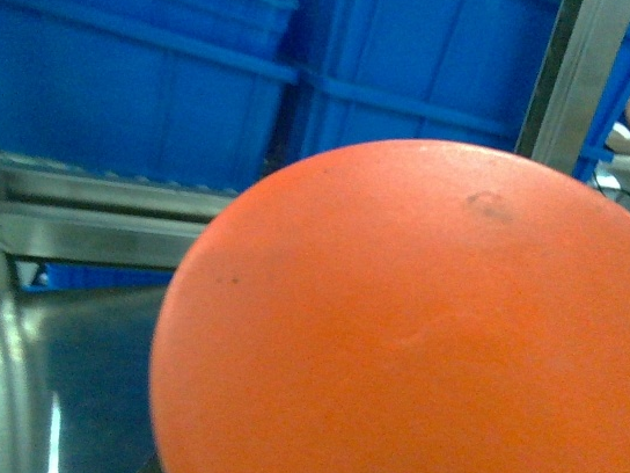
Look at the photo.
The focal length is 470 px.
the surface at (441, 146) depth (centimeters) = 9.7
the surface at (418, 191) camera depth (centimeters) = 8.6
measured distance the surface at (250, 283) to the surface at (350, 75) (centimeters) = 52.3
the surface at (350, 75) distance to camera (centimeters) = 55.7
